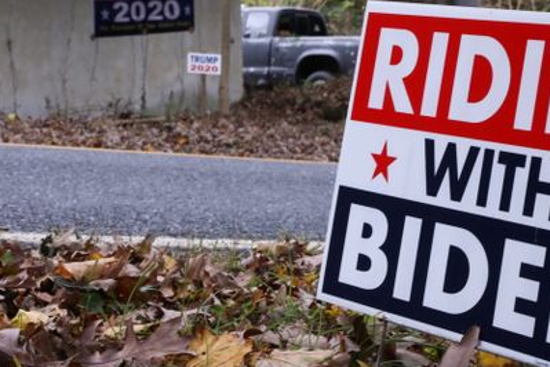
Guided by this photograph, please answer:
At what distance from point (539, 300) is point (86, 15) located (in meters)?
14.9

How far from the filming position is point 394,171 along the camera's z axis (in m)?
3.04

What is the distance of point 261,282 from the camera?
4.38m

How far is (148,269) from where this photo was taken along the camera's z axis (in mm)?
4160

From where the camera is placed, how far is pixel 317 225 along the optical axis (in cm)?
695

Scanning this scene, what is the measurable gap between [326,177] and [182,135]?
4036mm

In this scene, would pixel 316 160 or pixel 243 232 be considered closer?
pixel 243 232

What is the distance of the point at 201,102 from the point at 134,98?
140 centimetres

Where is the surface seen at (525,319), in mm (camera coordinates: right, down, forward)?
(602, 325, 2722)

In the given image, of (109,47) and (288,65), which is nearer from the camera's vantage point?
(109,47)

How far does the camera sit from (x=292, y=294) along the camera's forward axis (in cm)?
410

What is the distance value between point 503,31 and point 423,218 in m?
0.53

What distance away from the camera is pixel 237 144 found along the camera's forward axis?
13.3m

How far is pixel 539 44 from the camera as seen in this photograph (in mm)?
2838

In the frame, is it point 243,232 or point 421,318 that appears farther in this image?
point 243,232

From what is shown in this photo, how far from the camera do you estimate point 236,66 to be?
18.2 m

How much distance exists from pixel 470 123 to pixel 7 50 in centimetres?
1405

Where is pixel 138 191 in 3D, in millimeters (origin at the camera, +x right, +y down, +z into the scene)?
(-917, 50, 7678)

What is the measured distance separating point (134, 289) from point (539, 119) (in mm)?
1595

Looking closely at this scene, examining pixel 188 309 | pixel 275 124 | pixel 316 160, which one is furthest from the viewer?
pixel 275 124

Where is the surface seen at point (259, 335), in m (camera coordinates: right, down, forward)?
(-0.05, 0.46, 3.43)

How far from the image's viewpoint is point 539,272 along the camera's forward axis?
2.73m

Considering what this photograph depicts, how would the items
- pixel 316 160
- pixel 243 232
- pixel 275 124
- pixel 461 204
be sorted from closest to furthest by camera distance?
1. pixel 461 204
2. pixel 243 232
3. pixel 316 160
4. pixel 275 124
